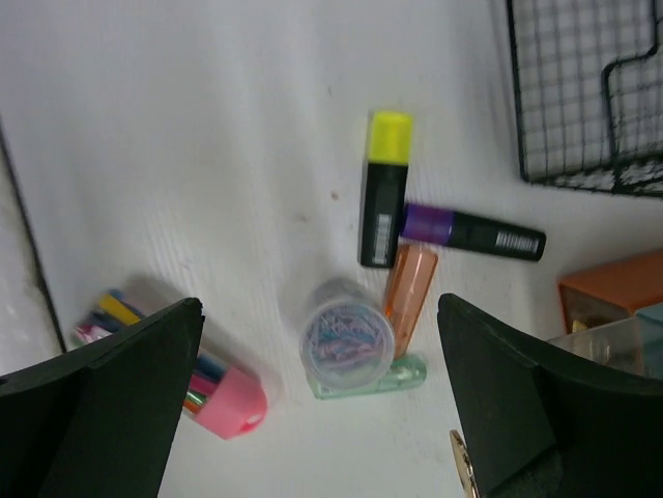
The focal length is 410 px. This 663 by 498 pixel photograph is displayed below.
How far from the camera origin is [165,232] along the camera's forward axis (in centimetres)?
28.1

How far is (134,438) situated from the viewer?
0.098 meters

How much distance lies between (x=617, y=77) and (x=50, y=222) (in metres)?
0.405

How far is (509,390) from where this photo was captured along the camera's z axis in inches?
3.49

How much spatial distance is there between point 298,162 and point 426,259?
0.361 ft

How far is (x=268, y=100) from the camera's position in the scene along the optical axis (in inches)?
10.69

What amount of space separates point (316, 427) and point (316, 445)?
0.049 ft

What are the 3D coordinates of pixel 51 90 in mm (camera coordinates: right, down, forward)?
(-183, -104, 262)

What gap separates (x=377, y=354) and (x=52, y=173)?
0.245m

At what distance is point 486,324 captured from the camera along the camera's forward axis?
109 millimetres

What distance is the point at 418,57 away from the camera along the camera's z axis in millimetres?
273

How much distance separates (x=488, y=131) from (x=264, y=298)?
0.196 m

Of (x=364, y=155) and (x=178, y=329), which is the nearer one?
(x=178, y=329)

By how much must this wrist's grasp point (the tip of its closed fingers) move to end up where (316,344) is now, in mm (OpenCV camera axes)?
(-6, 38, 105)

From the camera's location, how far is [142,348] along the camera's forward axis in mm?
102

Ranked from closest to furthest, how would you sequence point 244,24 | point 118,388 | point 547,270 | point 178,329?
point 118,388 → point 178,329 → point 244,24 → point 547,270

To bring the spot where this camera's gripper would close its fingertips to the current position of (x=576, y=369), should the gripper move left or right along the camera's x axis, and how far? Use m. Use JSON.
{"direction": "right", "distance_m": 0.052}

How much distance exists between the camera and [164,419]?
4.51 inches

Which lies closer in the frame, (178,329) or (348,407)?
(178,329)

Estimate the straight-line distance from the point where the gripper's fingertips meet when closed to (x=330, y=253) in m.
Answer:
0.143

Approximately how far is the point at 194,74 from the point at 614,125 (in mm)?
290

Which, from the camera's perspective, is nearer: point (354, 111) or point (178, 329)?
point (178, 329)

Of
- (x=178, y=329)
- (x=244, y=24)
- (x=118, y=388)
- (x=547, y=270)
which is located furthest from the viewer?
(x=547, y=270)

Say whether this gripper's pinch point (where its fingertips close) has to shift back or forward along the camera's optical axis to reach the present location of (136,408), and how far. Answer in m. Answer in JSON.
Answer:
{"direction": "back", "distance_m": 0.050}

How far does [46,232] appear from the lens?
0.904ft

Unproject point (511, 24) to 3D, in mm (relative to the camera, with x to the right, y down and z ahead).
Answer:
(120, -153, 273)

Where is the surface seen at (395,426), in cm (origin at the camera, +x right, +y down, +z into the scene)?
(4.7, 13.5, 31.5)
